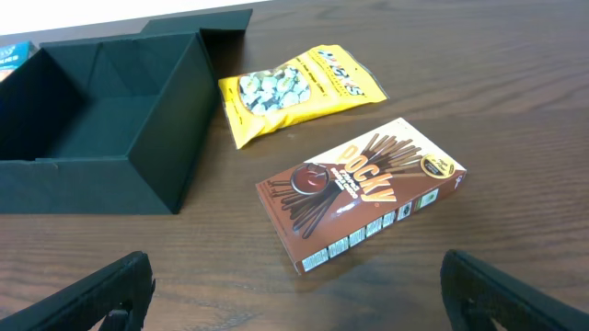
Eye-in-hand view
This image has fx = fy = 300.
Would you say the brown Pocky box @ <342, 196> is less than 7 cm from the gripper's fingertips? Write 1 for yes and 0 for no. 0
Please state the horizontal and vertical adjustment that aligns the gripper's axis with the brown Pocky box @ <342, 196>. 3.8 cm to the right, 4.5 cm down
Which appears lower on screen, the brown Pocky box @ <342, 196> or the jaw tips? the jaw tips
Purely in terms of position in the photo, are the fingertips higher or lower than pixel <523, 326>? higher
